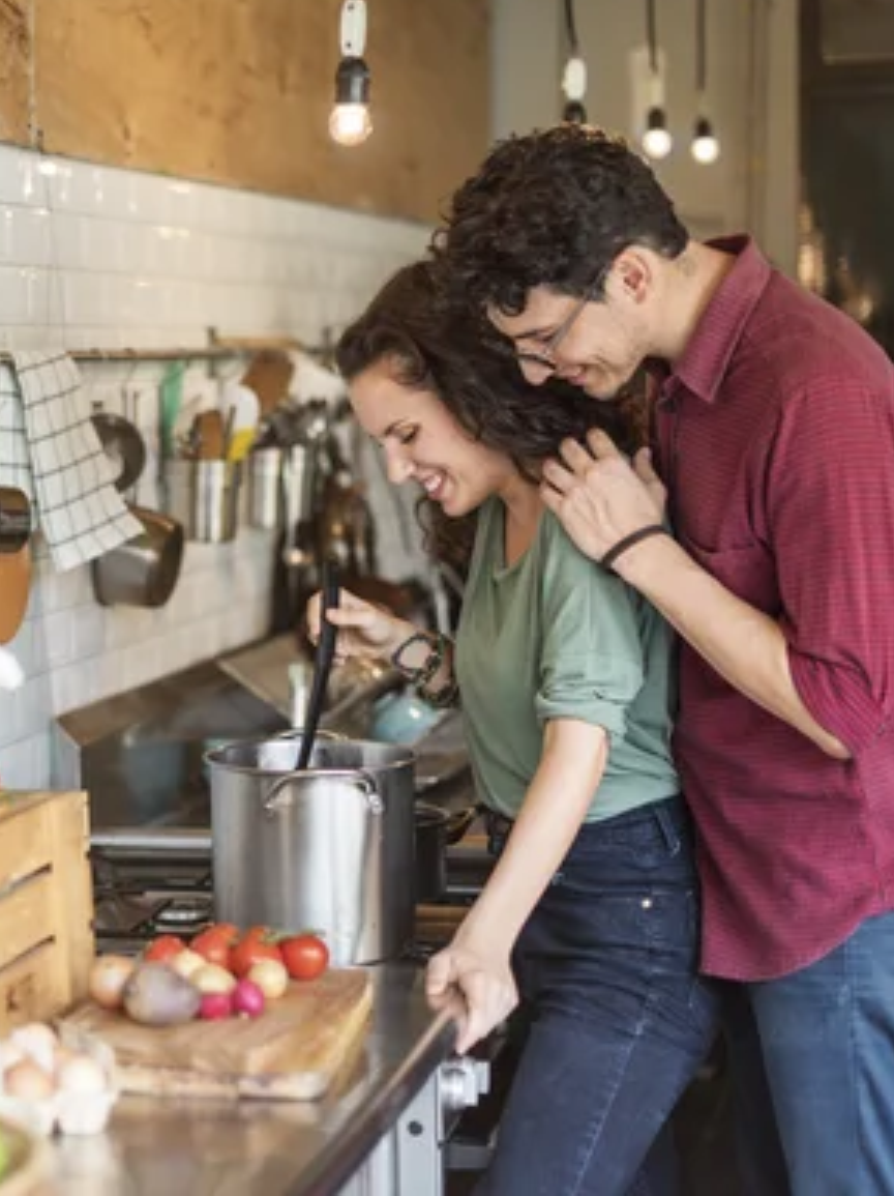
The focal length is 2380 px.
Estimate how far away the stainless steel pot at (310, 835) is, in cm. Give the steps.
Edge pixels: (337, 738), (337, 965)
True size ≈ 31.5 cm
Size in pixels = 965 - 738 = 227 px
Distance from the camera = focal length * true size / size in pixels = 2380 * 31.5 / 227 = 330.3 cm
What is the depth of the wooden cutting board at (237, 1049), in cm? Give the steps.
Edge pixels: (61, 1030), (375, 989)
True size ≈ 35.9 cm
Size in pixels = sqrt((375 - 61)^2 + (1030 - 989)^2) = 317 px
Distance from the camera = focal length * true size / size in pixels = 2380 * 35.9 / 317 = 269.5 cm
